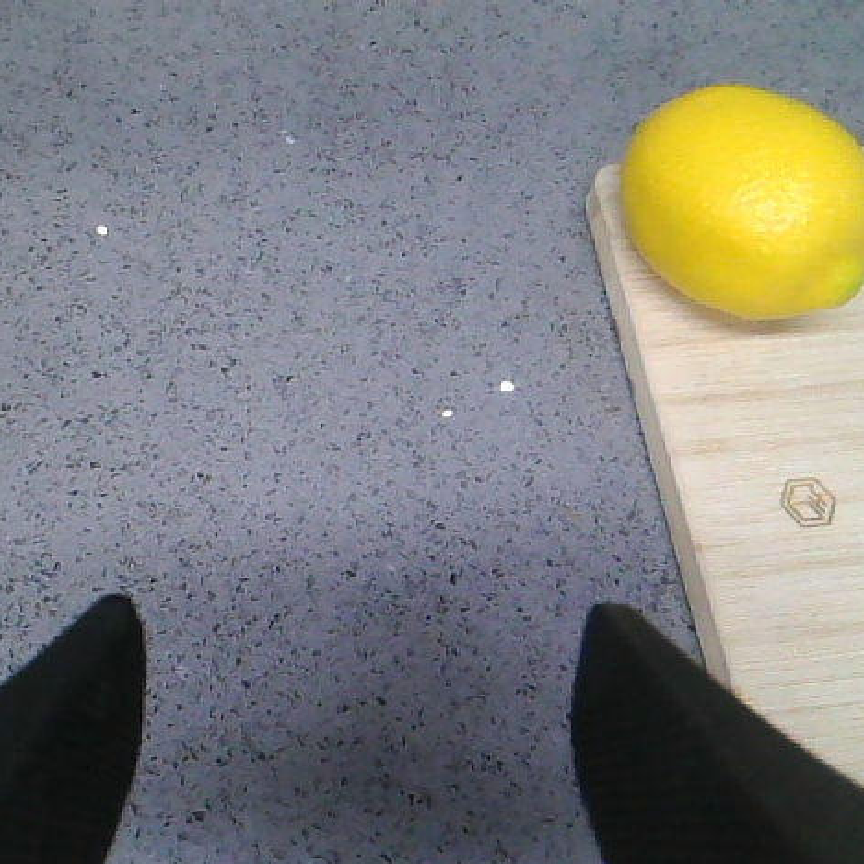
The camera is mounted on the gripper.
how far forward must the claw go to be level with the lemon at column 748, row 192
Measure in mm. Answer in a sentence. The forward offset of the lemon at column 748, row 192 from the gripper's fingertips along the approach axis is 177 mm.
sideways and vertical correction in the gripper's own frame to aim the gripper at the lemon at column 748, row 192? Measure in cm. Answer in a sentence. The sideways and vertical offset from the gripper's axis to the lemon at column 748, row 192 is 11.6 cm right and 3.6 cm up.
